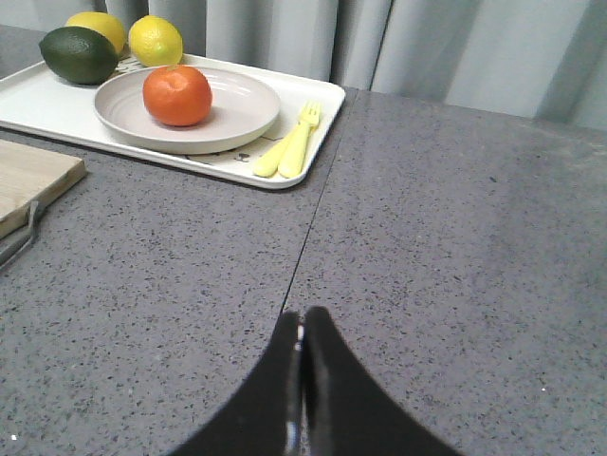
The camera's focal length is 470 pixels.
Which sits in front relative to the camera, point (405,50) or point (487,168)? Tell me briefly.
point (487,168)

whats closer to the camera point (80,306) or point (487,143)
Answer in a sentence.
The nearer one is point (80,306).

Point (145,357) — depth (cm)? Round it. Tell me briefly.
Around 28 cm.

How far does the camera sit from point (44,229) (cm)? Round it. Answer in a sentence.
That's 37 cm.

Measure how far point (44,229) and point (80,306) are from each other. In cm, please. Round it. Tell me briefly.
Estimated: 9 cm.

What distance separates point (466,419) from the camera (cm)? Round it. Tell me briefly.
Around 27 cm.

